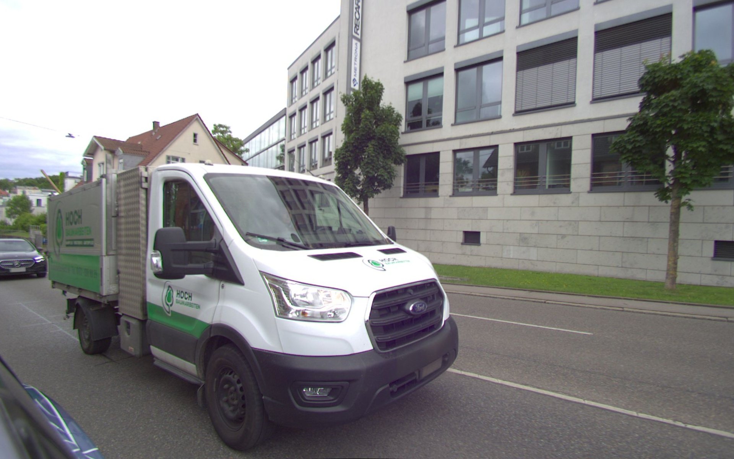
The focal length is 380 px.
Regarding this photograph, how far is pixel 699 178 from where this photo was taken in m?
9.70

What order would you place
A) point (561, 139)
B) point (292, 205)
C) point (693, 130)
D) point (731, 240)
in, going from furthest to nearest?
point (561, 139)
point (731, 240)
point (693, 130)
point (292, 205)

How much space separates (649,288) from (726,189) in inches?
152

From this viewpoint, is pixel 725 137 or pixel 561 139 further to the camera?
pixel 561 139

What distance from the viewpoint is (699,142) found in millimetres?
9222

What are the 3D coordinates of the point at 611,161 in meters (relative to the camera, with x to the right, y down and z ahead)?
(10.64, -2.75, 16.22)

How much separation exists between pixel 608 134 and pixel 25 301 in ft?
58.8

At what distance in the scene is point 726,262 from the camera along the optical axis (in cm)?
1112

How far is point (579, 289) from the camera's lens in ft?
35.5

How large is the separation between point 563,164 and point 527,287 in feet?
26.9

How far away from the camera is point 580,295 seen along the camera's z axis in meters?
9.89

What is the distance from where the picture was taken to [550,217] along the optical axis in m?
14.2

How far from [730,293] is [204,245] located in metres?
12.4

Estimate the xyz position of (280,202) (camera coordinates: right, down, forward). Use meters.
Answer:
(-1.05, -0.33, 4.95)

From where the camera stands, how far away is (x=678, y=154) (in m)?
10.0

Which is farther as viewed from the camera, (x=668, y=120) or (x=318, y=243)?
(x=668, y=120)

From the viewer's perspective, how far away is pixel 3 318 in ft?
24.0

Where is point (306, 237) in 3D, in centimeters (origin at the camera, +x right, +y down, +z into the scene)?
(-66, 11, 457)

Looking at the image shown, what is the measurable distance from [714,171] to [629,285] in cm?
355

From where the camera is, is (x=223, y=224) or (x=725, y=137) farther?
(x=725, y=137)

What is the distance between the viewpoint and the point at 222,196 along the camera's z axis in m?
4.34

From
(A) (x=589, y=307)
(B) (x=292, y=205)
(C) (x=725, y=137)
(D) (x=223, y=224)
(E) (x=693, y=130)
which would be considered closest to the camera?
(B) (x=292, y=205)

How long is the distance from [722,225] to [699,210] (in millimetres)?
657
